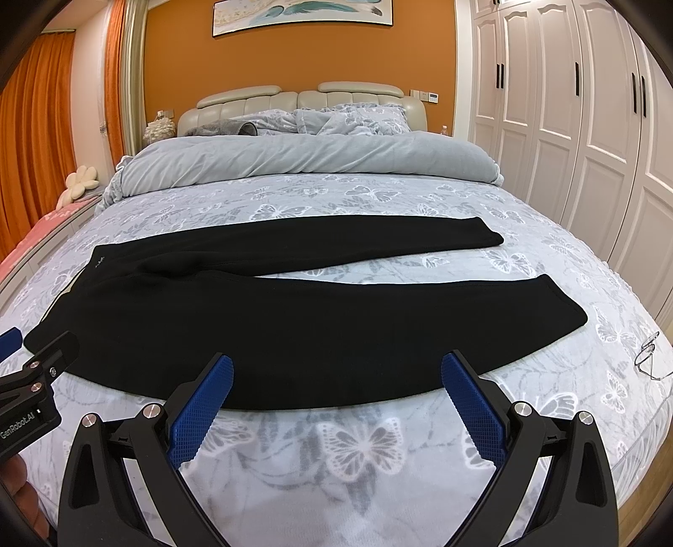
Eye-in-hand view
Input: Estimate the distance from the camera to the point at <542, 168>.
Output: 112.8 centimetres
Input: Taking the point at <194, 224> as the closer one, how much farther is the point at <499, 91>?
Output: 75.8 centimetres
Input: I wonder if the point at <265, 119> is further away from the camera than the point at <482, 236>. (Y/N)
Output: Y
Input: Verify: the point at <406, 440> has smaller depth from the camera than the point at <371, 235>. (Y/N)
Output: Y
